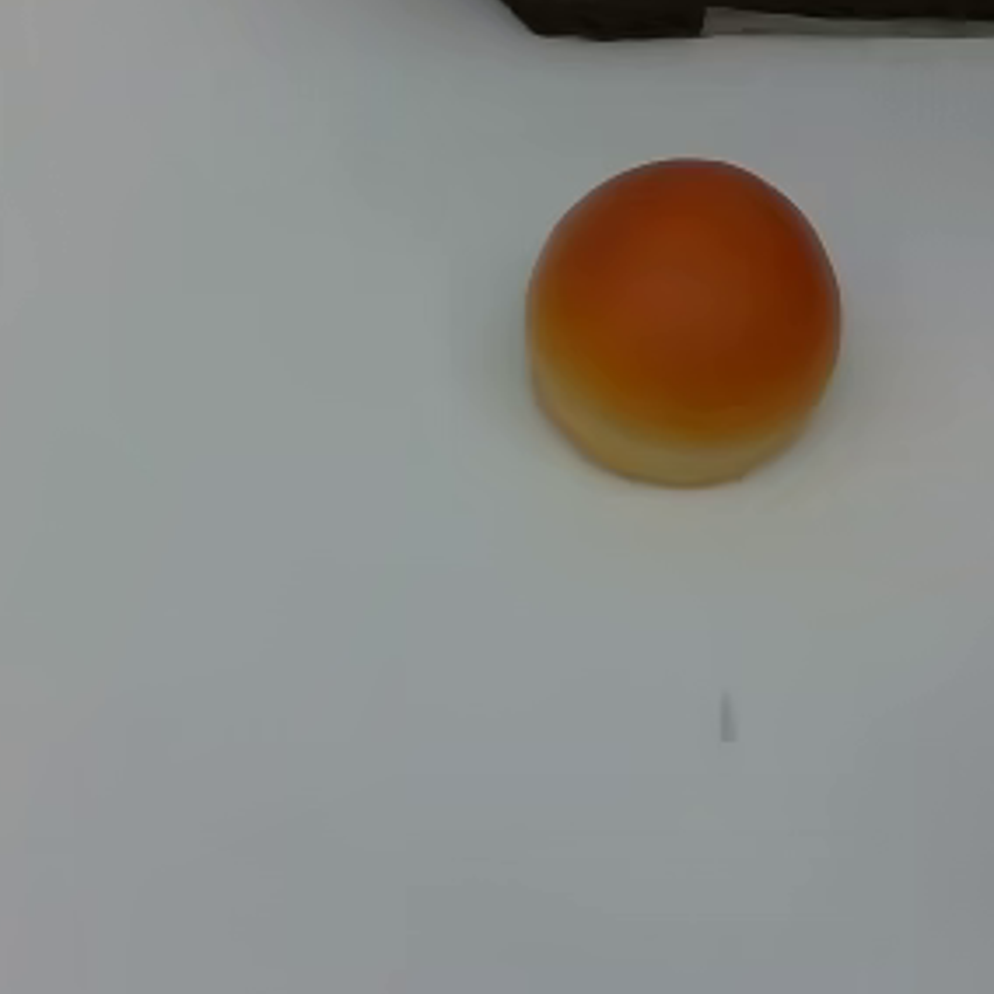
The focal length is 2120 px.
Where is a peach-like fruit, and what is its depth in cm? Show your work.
Location: (684, 316)
Edges: (682, 162), (682, 488)
Size in the image = 488 - 162 = 326 px
Actual size ~ 6.8 cm
Distance from the camera = focal length * actual size / size in the image = 2120 * 6.8 / 326 = 44.2 cm
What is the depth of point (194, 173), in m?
0.503
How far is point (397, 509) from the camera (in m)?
0.449
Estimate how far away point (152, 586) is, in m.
0.437
